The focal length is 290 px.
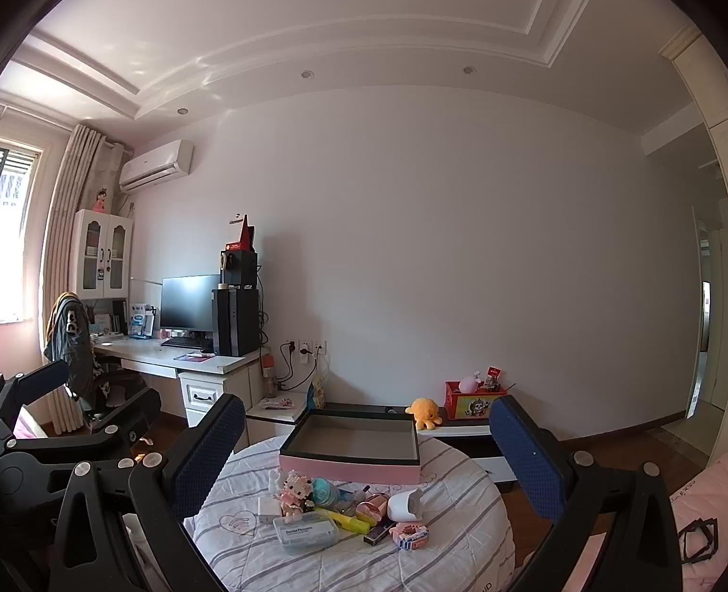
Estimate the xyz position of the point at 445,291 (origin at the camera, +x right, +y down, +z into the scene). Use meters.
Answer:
(0.481, -0.027, 1.683)

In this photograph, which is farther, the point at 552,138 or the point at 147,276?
the point at 147,276

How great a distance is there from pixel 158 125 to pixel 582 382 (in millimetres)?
3981

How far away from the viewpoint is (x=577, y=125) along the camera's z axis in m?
1.572

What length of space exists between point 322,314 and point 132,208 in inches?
83.71

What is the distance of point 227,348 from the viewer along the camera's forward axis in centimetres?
146.4

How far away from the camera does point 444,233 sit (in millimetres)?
1694

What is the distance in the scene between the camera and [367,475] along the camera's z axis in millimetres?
489

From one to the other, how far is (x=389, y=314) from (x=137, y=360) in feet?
5.080

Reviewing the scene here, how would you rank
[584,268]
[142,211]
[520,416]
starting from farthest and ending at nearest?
[142,211], [584,268], [520,416]

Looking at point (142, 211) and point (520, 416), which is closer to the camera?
point (520, 416)

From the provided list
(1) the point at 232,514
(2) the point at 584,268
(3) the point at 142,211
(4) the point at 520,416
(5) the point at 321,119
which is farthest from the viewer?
(3) the point at 142,211

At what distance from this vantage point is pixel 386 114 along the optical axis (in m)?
1.748

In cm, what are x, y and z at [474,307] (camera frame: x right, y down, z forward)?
(65.6, 6.4, 166.2)

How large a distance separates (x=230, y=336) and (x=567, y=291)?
2.088 metres

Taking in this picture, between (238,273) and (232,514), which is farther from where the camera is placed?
(238,273)

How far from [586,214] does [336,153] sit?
1.802m

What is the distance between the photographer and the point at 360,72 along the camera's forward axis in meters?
1.583

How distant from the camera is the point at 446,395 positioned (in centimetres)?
159.0

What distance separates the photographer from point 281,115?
183.3 centimetres

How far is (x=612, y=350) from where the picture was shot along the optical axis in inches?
60.08

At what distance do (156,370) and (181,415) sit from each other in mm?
896

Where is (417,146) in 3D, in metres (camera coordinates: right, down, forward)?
(0.345, -0.983, 1.723)
